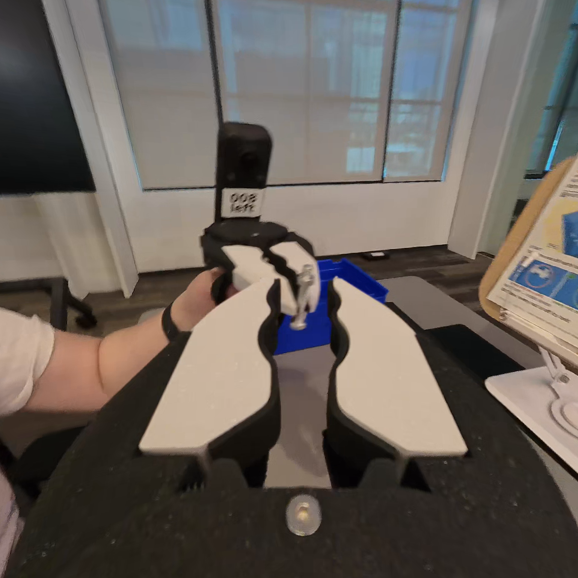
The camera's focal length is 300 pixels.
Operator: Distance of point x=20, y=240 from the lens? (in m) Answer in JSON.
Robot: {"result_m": 2.597}
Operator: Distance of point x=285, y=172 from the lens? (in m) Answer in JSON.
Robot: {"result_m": 2.959}
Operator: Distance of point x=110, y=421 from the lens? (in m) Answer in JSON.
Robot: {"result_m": 0.067}
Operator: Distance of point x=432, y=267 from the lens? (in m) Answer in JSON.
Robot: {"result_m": 3.032}
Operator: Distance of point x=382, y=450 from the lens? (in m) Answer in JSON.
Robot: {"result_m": 0.061}
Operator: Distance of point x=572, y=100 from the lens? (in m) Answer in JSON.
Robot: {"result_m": 3.281}
